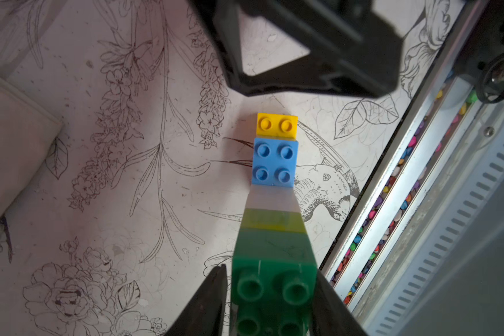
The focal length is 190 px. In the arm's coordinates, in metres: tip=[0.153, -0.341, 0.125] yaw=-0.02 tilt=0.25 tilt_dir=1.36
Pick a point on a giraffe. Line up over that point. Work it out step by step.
Giraffe: at (275, 162)
Where the gripper would land: (267, 278)
Gap right in the image ≈ 0.008 m
Gap up in the image ≈ 0.044 m
Image right, in the arm's axes = (cos(yaw), sin(yaw)) = (cos(-0.02), sin(-0.02)) = (1.000, -0.020)
Image up, in the arm's axes = (-sin(yaw), cos(yaw)) = (0.020, 1.000)
Move = gap right · image right + gap up · image up = 0.008 · (1.000, -0.020) + 0.044 · (0.020, 1.000) = (0.009, 0.044) m
Goal = tip + move = (0.153, -0.341) + (0.009, 0.044) = (0.162, -0.297) m
Length of the move = √(0.009² + 0.044²) = 0.045 m
Lined up already (within 0.02 m)? 0.045 ≥ 0.02, so no
